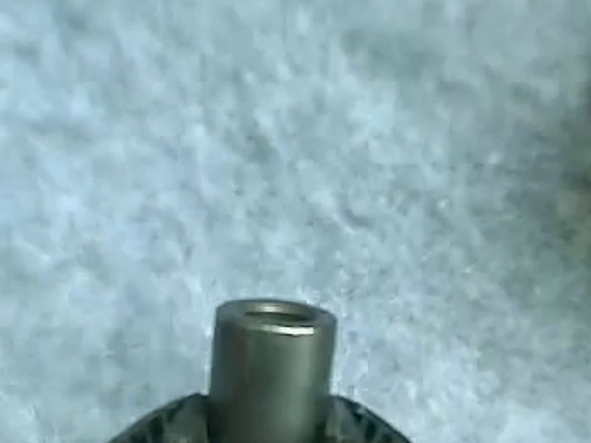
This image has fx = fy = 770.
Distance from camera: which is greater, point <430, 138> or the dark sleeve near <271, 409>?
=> Point <430, 138>.
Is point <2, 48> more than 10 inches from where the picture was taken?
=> No.
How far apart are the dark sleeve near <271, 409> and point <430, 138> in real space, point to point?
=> Around 2.4 inches.
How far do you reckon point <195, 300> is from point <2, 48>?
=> Around 2.3 inches.
